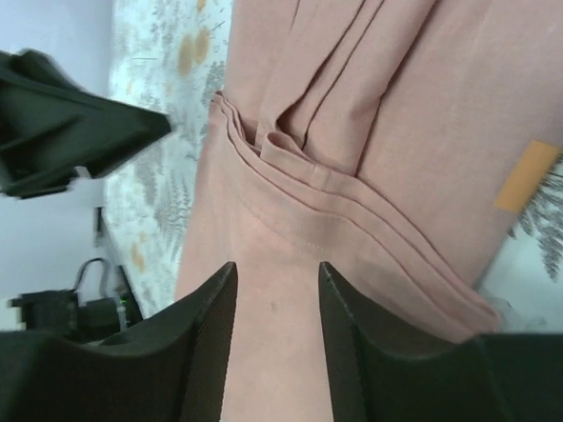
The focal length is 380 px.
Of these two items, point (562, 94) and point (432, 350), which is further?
point (562, 94)

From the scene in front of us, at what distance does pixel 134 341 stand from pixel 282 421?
169 millimetres

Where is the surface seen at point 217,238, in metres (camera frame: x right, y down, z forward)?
(-0.040, 0.017, 0.236)

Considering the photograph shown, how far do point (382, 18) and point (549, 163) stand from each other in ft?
0.246

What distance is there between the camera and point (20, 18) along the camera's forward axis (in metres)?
0.598

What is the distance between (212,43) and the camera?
0.301m

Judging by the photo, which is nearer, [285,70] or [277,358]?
[285,70]

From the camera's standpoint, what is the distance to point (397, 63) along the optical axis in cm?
13.6

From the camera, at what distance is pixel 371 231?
0.479 ft

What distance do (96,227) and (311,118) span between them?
2.476ft

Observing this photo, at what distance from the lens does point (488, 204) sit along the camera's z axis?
0.116m

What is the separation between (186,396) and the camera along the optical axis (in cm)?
7.2

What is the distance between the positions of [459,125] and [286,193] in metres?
0.078

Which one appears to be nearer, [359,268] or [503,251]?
[503,251]

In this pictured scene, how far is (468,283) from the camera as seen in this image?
0.401ft

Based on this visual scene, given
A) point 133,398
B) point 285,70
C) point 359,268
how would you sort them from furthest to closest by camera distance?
point 285,70, point 359,268, point 133,398

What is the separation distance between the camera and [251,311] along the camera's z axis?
0.706ft

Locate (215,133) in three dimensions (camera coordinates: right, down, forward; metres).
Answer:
(-0.040, -0.047, 0.231)

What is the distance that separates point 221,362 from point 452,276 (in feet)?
0.261

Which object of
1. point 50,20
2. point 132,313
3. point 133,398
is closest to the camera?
point 133,398

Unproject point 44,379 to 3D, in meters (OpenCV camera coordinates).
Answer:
(-0.023, 0.016, 0.035)

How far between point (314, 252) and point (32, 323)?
465mm

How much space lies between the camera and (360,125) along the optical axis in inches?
5.88
